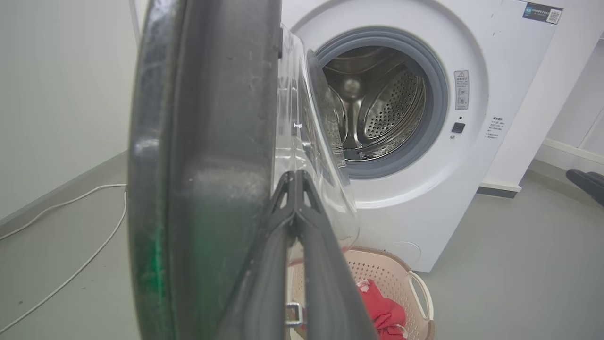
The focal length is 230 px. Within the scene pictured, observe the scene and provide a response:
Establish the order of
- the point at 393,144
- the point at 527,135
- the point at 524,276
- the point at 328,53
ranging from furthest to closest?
the point at 527,135
the point at 524,276
the point at 393,144
the point at 328,53

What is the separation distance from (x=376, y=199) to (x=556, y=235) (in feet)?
3.273

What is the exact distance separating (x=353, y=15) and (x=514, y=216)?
1215 mm

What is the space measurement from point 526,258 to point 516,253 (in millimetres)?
31

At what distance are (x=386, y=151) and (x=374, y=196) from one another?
0.123m

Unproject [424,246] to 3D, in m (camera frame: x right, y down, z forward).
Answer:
(0.360, 0.240, 0.666)

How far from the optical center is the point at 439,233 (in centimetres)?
63.6

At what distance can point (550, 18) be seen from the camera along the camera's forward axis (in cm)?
39.1

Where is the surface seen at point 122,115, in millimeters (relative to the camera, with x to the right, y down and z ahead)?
(-815, -220, 1058)

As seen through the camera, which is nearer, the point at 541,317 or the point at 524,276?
the point at 541,317

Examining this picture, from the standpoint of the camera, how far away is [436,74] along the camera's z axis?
0.476m

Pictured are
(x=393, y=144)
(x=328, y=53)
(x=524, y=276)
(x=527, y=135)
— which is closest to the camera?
(x=328, y=53)

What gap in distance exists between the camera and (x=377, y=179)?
1.982 ft

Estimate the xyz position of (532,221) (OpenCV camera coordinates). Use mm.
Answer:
(1084, 269, 1038)

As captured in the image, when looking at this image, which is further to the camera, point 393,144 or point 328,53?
point 393,144

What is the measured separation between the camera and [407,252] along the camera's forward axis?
685mm

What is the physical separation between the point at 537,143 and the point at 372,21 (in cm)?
119.1

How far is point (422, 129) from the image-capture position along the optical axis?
0.551 metres

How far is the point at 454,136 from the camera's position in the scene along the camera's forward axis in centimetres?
52.9

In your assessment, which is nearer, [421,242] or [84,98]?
[421,242]

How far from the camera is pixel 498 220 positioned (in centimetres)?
102.6

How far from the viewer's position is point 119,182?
3.352 feet

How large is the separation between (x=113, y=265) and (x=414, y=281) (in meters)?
0.847
